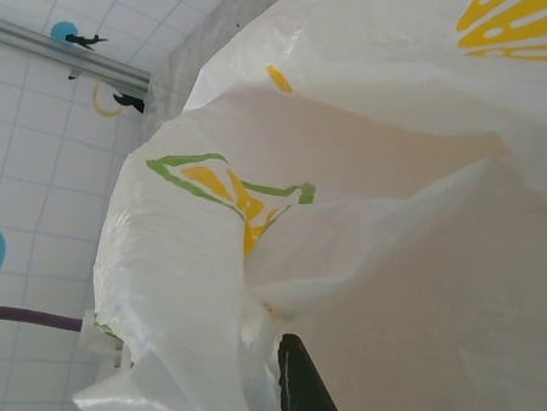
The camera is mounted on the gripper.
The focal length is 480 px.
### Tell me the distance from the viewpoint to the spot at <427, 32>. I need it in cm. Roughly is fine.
Roughly 16 centimeters

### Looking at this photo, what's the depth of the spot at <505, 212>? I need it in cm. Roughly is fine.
Roughly 20 centimeters

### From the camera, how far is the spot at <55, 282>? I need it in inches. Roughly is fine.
Roughly 32 inches

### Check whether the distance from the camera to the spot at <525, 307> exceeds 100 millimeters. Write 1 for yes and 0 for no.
1

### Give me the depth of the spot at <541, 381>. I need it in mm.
Roughly 194 millimeters

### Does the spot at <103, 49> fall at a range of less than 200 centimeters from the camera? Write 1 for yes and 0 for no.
1

